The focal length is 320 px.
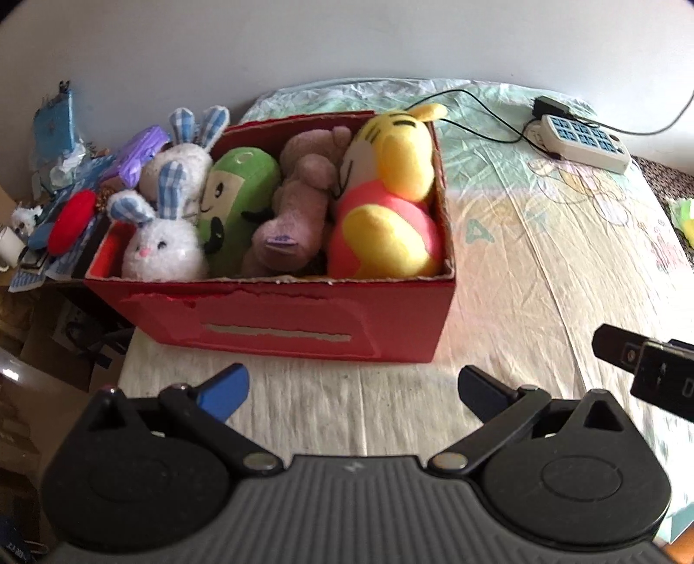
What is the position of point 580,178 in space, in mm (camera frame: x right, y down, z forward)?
(347, -172, 395)

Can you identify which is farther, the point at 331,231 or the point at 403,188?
the point at 331,231

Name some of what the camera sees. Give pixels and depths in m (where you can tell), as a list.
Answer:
- bed sheet [521,269]: 0.324 m
- cluttered side table [65,208]

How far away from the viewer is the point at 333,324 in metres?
0.223

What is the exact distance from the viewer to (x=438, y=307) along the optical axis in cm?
19.4

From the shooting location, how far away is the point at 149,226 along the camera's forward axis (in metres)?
0.225

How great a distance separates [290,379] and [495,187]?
1.141ft

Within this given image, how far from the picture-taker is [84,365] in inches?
29.88

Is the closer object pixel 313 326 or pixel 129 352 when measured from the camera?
pixel 313 326

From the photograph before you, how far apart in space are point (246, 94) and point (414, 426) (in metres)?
0.752

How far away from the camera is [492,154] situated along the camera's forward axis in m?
0.431

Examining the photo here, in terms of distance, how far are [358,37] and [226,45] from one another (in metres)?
0.289

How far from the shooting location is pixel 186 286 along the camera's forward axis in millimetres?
194

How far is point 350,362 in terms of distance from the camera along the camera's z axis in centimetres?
28.9

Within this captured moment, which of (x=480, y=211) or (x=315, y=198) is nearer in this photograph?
(x=315, y=198)

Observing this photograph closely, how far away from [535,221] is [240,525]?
41.9 centimetres

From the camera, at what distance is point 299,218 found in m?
0.224

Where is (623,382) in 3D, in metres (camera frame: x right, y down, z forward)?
(0.274, 0.097, 0.238)
